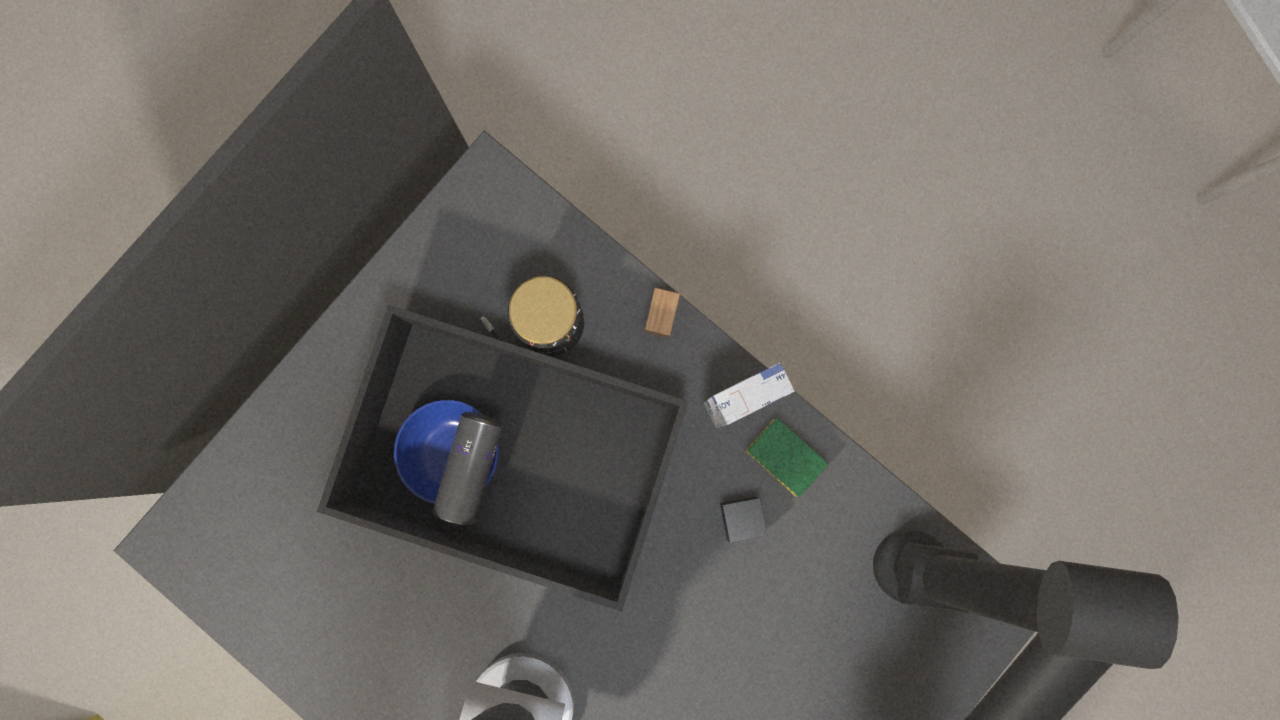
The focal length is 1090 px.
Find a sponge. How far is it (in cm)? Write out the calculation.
Location: (787, 457)
Edges: (761, 434), (813, 480)
Span in pixels = sqrt((813 - 761)**2 + (480 - 434)**2) = 69 px
Physical span ~ 8.9 cm
Distance from the camera = focal length * physical span / span in pixels = 1090 * 8.9 / 69 = 140.6 cm
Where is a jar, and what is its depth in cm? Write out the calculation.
Location: (546, 315)
Edges: (518, 286), (575, 343)
Span in pixels = sqrt((575 - 518)**2 + (343 - 286)**2) = 81 px
Physical span ~ 9.8 cm
Distance from the camera = focal length * physical span / span in pixels = 1090 * 9.8 / 81 = 131.9 cm
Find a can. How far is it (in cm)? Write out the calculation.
Location: (467, 469)
Edges: (451, 524), (483, 415)
Span in pixels = sqrt((483 - 451)**2 + (524 - 415)**2) = 114 px
Physical span ~ 13.8 cm
Distance from the camera = focal length * physical span / span in pixels = 1090 * 13.8 / 114 = 131.9 cm
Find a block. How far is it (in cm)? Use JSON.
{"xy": [662, 312], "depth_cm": 140.2}
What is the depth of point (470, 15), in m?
2.396
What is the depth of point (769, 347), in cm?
233.7
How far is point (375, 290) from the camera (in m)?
1.435
